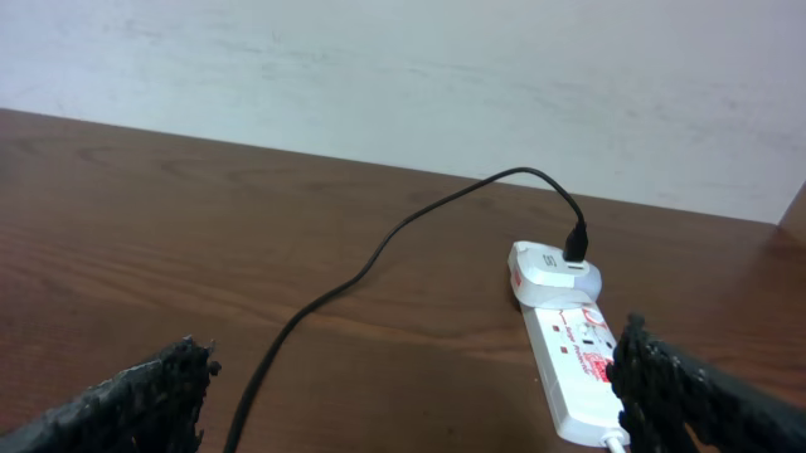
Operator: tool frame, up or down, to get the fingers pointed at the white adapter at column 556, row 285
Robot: down
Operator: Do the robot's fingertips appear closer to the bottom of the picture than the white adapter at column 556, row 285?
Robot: yes
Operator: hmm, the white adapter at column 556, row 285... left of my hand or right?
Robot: right
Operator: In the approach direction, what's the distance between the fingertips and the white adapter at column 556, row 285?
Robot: 206 mm
